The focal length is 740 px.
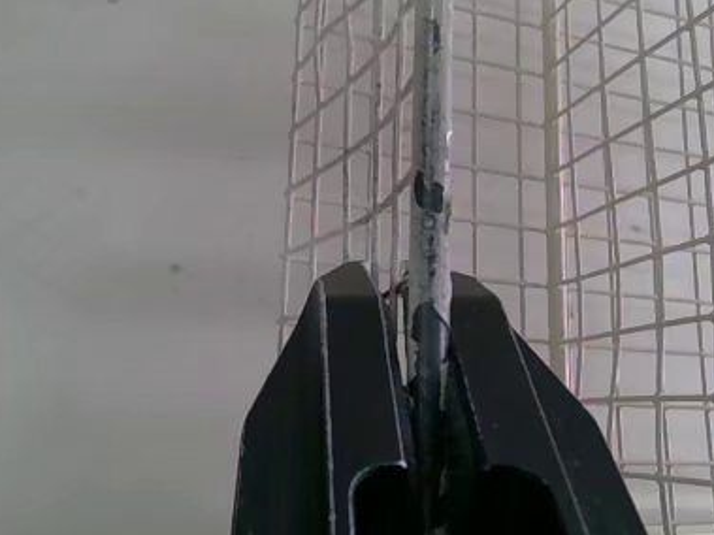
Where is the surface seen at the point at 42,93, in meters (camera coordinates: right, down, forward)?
(-0.072, -0.040, 0.164)

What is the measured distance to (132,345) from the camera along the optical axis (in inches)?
6.33

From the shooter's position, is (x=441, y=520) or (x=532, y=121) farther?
(x=532, y=121)

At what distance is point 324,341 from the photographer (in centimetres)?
7.2

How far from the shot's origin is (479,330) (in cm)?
7.6

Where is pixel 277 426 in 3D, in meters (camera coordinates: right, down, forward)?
(-0.007, 0.014, 0.067)

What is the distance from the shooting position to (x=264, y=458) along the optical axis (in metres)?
0.065

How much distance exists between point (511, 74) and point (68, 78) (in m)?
0.116

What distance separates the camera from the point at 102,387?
15.7cm

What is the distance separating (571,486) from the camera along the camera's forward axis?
0.207 ft

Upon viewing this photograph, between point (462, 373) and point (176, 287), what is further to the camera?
point (176, 287)

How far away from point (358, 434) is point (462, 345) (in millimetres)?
16

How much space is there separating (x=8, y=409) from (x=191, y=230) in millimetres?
55

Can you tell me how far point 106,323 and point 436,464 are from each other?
0.110 meters

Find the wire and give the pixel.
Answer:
(421,40)

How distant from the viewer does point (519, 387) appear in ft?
0.231

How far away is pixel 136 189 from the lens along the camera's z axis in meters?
0.168

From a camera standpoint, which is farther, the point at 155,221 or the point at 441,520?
the point at 155,221
